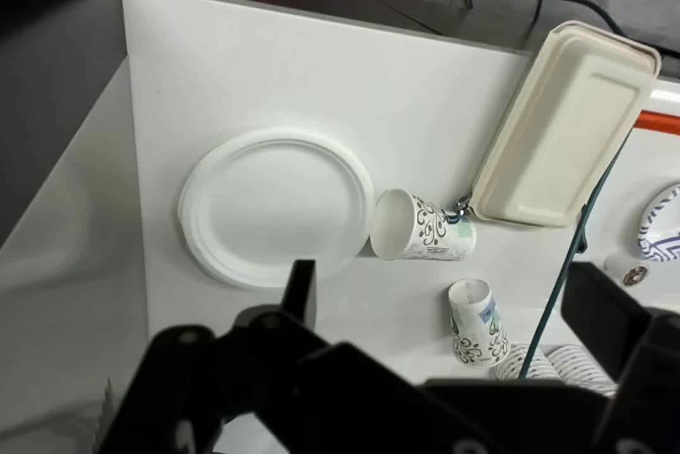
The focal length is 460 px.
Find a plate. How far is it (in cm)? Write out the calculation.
Position in the image: (276, 200)
Endpoints: (182, 229), (371, 184)
Apparent span = sqrt((371 - 182)^2 + (229 - 184)^2) = 194 px
Real span: about 22.2 cm
Distance from the camera = focal length * real span / apparent span = 460 * 22.2 / 194 = 52.6 cm
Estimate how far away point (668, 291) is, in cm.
83.3
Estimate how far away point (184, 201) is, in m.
0.51
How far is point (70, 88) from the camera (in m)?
0.28
